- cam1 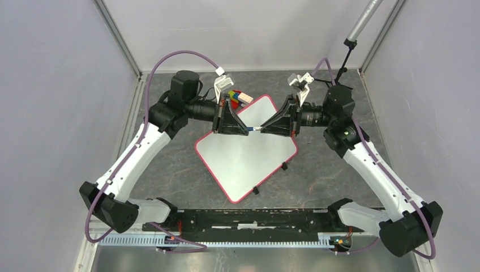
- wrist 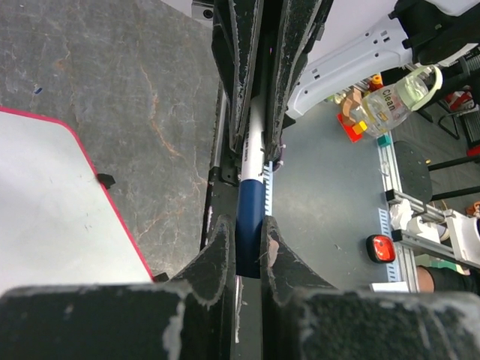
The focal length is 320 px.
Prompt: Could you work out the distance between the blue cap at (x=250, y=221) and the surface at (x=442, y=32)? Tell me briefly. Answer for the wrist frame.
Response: Roughly 42.0cm.

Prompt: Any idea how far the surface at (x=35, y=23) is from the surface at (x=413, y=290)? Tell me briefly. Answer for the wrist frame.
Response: About 92.4cm apart.

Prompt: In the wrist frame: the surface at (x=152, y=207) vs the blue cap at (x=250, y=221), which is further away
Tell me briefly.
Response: I think the surface at (x=152, y=207).

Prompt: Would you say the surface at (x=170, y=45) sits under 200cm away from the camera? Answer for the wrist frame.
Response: Yes.

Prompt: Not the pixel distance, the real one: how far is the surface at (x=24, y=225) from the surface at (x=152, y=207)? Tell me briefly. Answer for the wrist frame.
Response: They're about 21.7cm apart.

